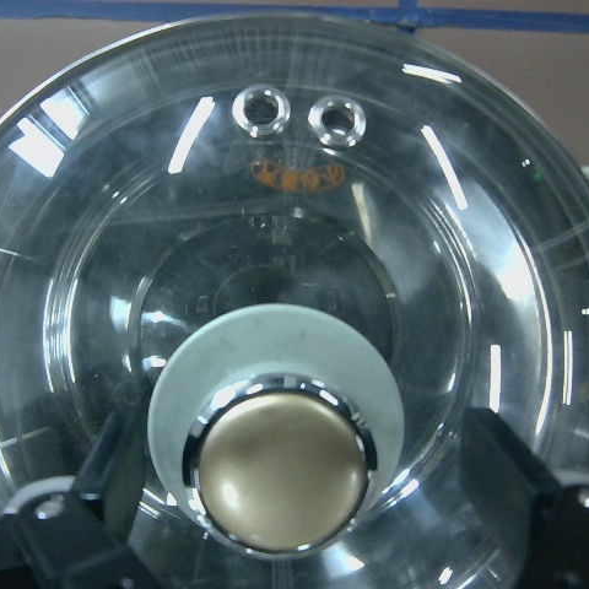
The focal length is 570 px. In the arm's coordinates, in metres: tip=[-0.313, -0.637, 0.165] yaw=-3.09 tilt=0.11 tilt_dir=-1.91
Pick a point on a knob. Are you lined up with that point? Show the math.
Knob: pixel (281, 471)
Going straight down, the gripper lands at: (300, 431)
Error right in the image ≈ -0.007 m
Error up in the image ≈ 0.002 m
Image right, in the arm's axes = (cos(yaw), sin(yaw)) = (cos(-3.09), sin(-3.09)) = (-0.999, -0.052)
Image up, in the arm's axes = (-sin(yaw), cos(yaw)) = (0.052, -0.999)
Move = error right × image right + error up × image up = -0.007 × (-0.999, -0.052) + 0.002 × (0.052, -0.999) = (0.007, -0.002) m
Target = tip + move = (-0.313, -0.637) + (0.007, -0.002) = (-0.306, -0.639) m
Distance to move = √(0.007² + (-0.002)²) = 0.007 m
Lined up (within 0.02 m)? 0.007 < 0.02, so yes
